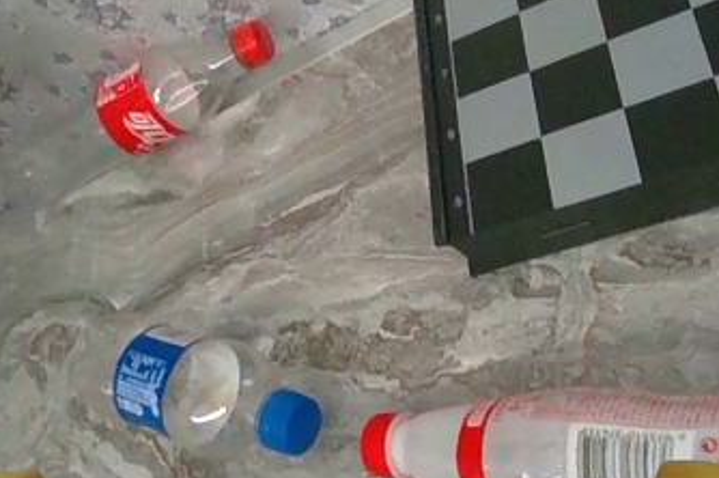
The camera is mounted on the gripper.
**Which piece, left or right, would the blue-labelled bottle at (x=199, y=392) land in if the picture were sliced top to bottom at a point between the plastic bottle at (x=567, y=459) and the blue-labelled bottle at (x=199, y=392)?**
left

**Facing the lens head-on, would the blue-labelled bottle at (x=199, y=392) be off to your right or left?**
right

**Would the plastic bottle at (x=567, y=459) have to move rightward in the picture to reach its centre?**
no

